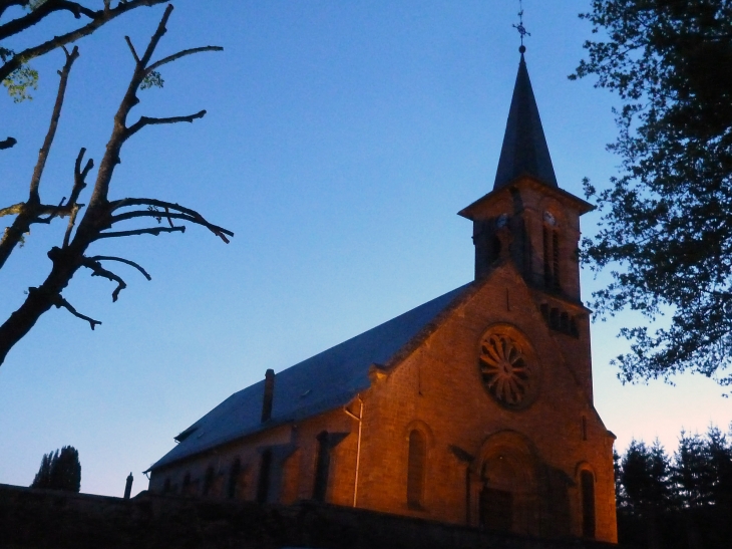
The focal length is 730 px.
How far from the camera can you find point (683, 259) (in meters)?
16.3

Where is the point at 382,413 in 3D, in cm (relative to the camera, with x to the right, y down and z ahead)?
(54, 449, 2375)

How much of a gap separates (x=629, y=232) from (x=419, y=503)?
1119 cm

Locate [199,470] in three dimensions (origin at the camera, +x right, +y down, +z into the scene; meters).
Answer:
(-8.41, 9.85, 36.91)

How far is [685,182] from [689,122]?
64.9 inches

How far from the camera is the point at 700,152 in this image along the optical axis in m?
15.4

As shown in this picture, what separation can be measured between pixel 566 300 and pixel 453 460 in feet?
47.8

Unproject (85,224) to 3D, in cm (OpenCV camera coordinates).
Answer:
(-370, -66, 968)

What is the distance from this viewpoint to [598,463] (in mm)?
29391

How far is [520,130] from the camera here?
4359 cm

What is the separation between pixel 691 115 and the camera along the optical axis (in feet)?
50.2

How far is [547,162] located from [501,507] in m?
22.8

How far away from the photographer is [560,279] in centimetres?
3784

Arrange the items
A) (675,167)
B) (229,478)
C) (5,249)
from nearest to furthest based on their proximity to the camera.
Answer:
(5,249)
(675,167)
(229,478)

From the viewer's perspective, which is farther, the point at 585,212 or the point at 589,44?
the point at 585,212

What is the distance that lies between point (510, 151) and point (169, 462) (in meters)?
26.1

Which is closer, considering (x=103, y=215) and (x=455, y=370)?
(x=103, y=215)

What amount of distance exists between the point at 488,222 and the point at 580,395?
13.6 meters

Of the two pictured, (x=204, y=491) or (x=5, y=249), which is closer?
(x=5, y=249)

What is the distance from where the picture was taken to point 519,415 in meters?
27.6

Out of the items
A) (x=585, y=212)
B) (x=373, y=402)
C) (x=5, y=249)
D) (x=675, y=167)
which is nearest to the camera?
(x=5, y=249)

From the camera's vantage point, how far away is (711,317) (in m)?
17.2

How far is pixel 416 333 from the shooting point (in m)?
25.8
